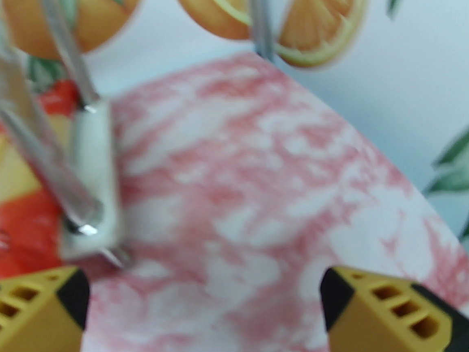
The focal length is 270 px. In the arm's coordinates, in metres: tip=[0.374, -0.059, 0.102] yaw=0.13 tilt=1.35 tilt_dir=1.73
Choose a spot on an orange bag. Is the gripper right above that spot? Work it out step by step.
Orange bag: pixel (11, 217)
Spot straight below the gripper: (231, 339)
Error right in the picture: about -0.114 m
Error up in the picture: about 0.034 m
Picture right, in the arm's axes = (cos(yaw), sin(yaw)) = (cos(0.13), sin(0.13)) = (0.992, 0.130)
Picture up, in the arm's axes = (-sin(yaw), cos(yaw)) = (-0.130, 0.992)
Move = error right * picture right + error up * picture up = -0.114 * (0.992, 0.130) + 0.034 * (-0.130, 0.992) = (-0.118, 0.019) m
Goal = tip + move = (0.374, -0.059) + (-0.118, 0.019) = (0.256, -0.040) m
Length of the move = sqrt((-0.118)^2 + 0.019^2) = 0.120 m
Lined up (within 0.02 m)? 0.120 >= 0.02, so no
